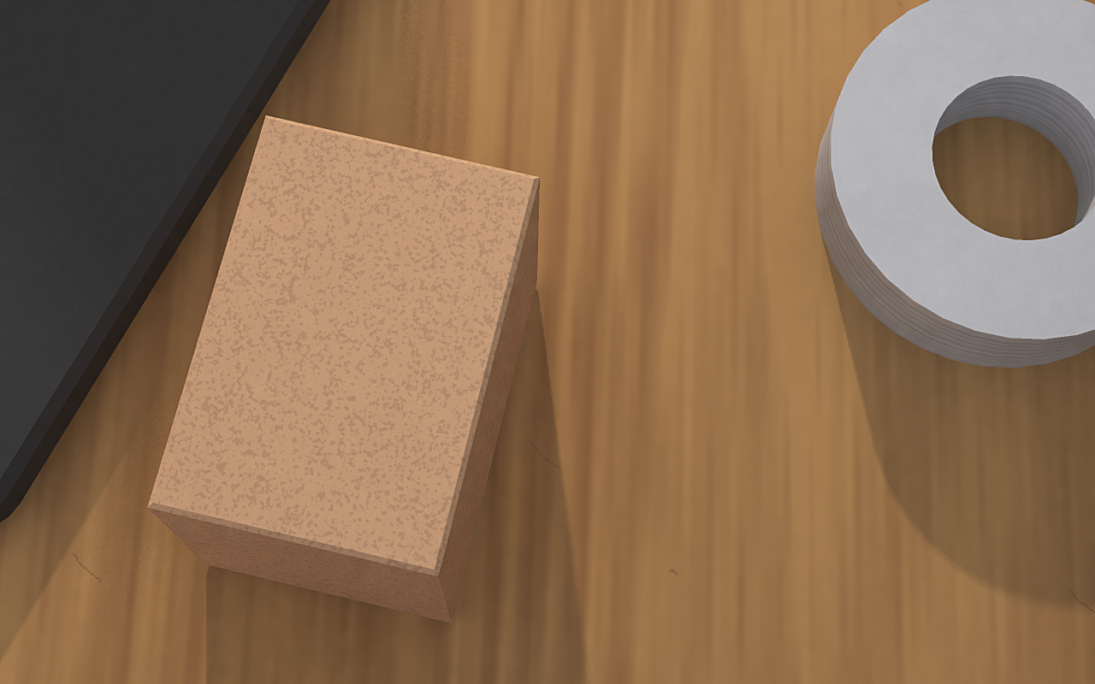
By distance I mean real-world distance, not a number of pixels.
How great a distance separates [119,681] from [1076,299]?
0.182 metres

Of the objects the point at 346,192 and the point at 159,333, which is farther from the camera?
the point at 159,333

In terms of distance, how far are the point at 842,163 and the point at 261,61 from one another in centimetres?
10.9

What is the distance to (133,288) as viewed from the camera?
1.091ft

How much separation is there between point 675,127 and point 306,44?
7.3 centimetres

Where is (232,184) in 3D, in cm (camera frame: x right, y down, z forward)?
(-6.0, -3.0, 34.9)

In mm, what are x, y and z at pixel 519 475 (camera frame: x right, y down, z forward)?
(-5, 24, 334)

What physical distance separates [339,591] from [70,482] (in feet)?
0.180

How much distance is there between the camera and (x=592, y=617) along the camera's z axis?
0.327 metres

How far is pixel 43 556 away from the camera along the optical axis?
0.329 m

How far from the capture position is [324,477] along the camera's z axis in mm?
278

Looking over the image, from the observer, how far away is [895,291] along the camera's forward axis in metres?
0.327

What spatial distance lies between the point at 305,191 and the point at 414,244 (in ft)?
0.064

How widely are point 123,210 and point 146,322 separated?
22 mm

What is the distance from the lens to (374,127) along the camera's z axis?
35.3cm

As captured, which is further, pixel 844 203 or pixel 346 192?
pixel 844 203

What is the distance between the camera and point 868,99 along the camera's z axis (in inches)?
13.20

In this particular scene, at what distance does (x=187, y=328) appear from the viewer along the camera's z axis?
34.1 centimetres

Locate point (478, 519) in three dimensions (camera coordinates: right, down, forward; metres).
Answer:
(-0.012, 0.032, 0.332)

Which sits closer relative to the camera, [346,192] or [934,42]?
[346,192]

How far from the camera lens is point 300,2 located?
347 mm
